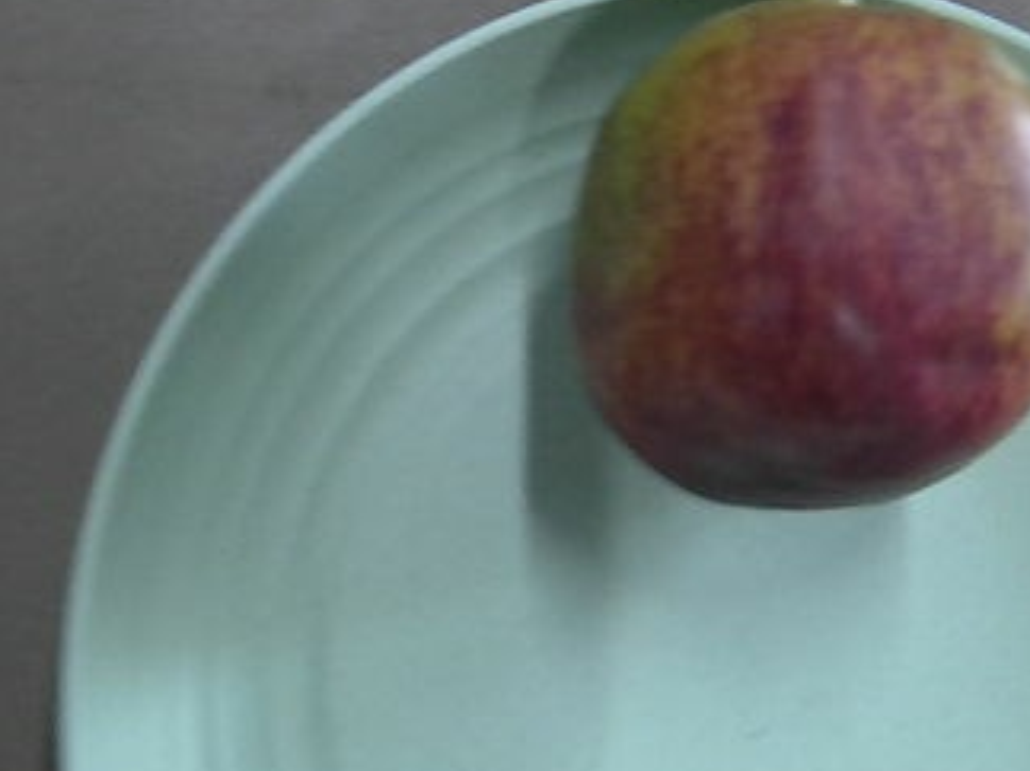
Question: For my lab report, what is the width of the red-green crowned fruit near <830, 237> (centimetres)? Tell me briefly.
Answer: Probably around 7.8 cm.

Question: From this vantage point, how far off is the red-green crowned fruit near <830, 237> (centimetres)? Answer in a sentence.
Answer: I'd say 19.5 cm.

